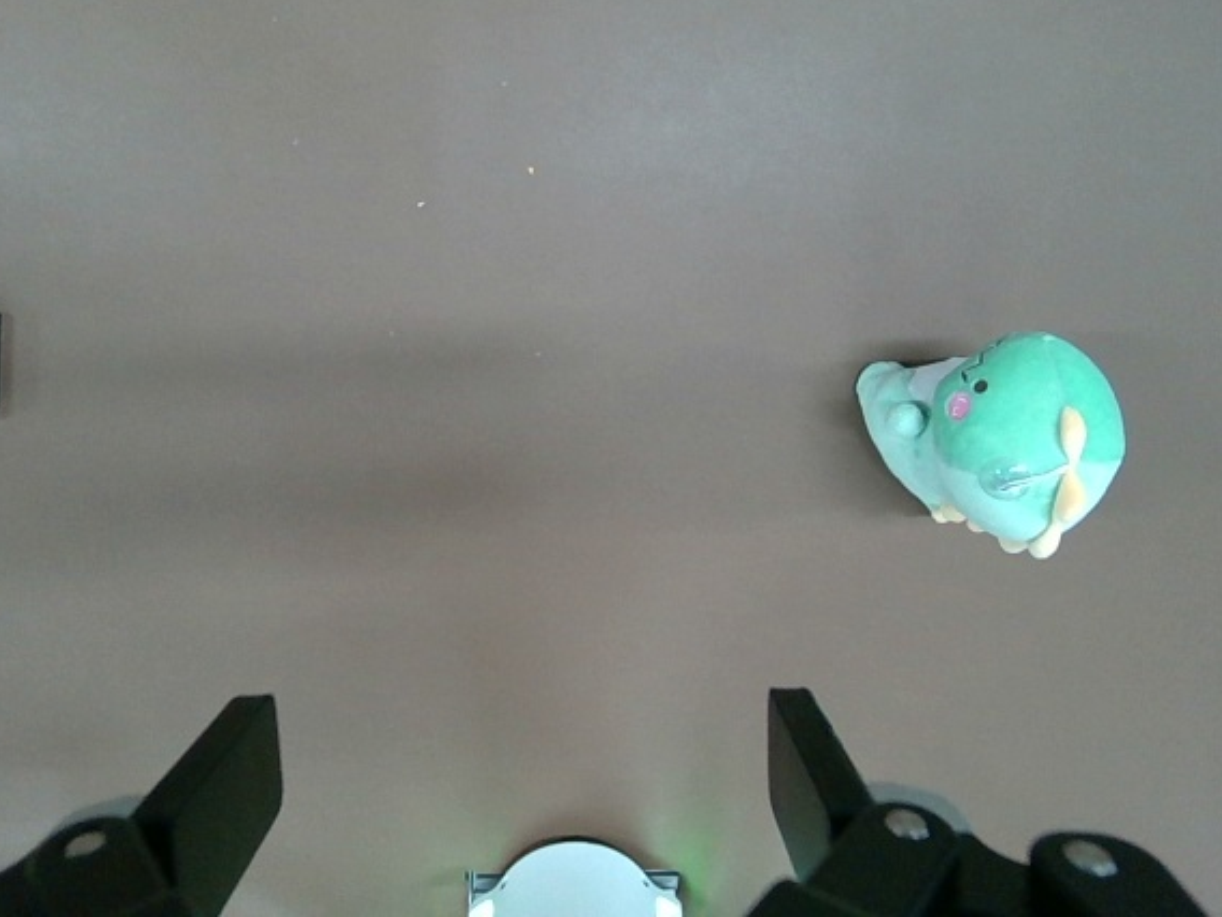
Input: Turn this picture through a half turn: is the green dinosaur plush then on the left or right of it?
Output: left
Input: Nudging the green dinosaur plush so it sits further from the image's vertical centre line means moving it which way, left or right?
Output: right
